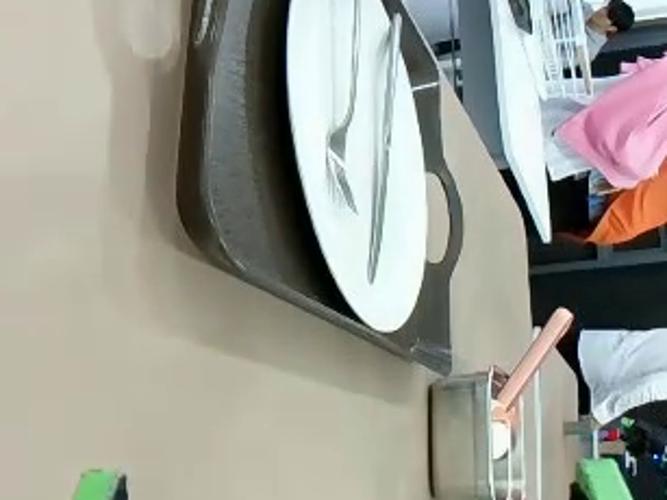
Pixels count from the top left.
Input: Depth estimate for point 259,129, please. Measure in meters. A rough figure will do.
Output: Around 0.41 meters
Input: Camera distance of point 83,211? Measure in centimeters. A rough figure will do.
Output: Around 28 centimeters
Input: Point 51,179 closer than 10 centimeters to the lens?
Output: No
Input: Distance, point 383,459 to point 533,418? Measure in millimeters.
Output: Around 742 millimeters
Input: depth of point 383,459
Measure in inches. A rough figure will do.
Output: Around 22 inches
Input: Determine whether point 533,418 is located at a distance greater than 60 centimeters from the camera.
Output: Yes
